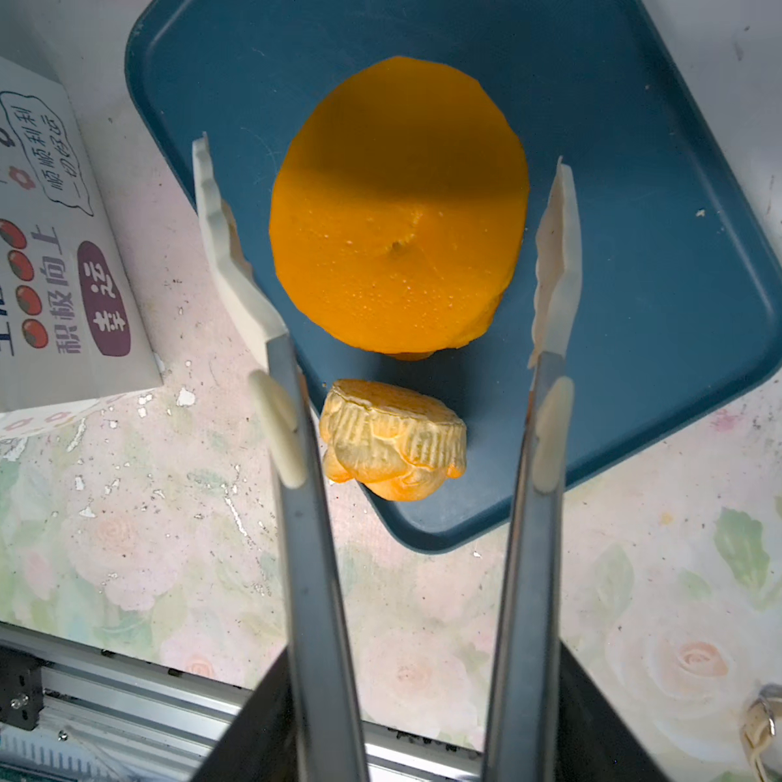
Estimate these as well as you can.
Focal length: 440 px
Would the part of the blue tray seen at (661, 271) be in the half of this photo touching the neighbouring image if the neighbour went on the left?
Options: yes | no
no
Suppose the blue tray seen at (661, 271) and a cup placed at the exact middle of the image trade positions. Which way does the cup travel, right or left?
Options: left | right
right
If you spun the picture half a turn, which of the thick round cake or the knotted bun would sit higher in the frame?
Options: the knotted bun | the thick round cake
the knotted bun
